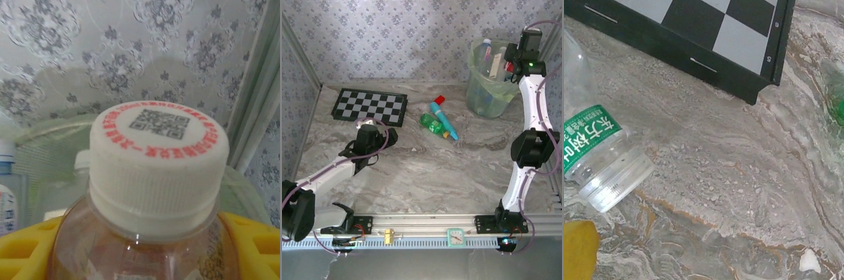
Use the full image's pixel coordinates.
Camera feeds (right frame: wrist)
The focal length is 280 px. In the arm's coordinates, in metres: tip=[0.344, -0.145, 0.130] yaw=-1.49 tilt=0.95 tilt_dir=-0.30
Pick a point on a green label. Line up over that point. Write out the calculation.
Green label: pixel (568, 126)
Where the gripper would land: (659, 243)
Gap right in the picture ≈ -0.062 m
Gap up in the picture ≈ 0.052 m
Picture right, in the arm's axes = (cos(yaw), sin(yaw)) = (cos(-1.49), sin(-1.49)) = (0.081, -0.997)
Picture up, in the arm's axes = (-sin(yaw), cos(yaw)) = (0.997, 0.081)
Move = gap right * picture right + gap up * picture up = -0.062 * (0.081, -0.997) + 0.052 * (0.997, 0.081) = (0.047, 0.066) m
Target = tip + move = (0.344, -0.145) + (0.047, 0.066) = (0.391, -0.079) m
Length of the move = sqrt(0.047^2 + 0.066^2) = 0.081 m
Already lined up (within 0.02 m)? 0.081 >= 0.02, so no
